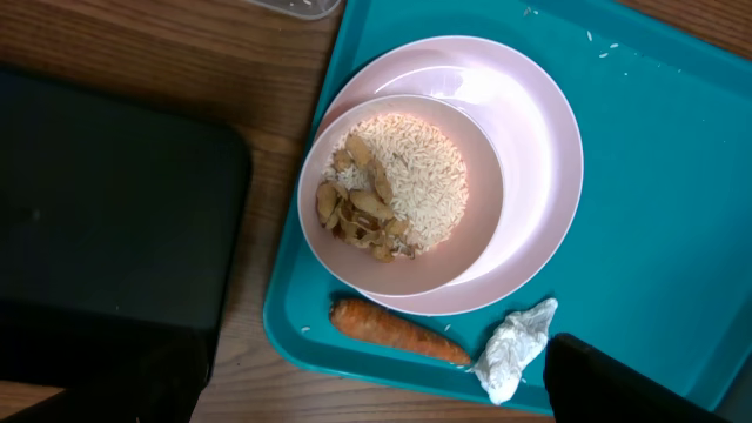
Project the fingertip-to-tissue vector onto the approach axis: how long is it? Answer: 0.151 m
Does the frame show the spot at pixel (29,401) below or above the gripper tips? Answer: Below
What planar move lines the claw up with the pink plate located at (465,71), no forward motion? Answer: Right 0.058 m, up 0.046 m
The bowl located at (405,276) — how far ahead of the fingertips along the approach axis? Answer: 0.134 m
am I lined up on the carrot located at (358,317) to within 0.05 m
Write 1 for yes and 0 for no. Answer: 0
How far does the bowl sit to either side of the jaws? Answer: Right 0.019 m
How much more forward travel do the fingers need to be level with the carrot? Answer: 0.134 m
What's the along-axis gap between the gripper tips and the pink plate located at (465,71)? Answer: 0.191 m
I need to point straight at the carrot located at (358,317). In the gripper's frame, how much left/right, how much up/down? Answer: Left 0.012 m, down 0.108 m
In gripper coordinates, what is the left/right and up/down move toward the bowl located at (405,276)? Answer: Right 0.019 m, down 0.074 m
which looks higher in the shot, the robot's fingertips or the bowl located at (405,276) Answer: The bowl located at (405,276)
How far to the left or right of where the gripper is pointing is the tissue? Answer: Right 0.111 m
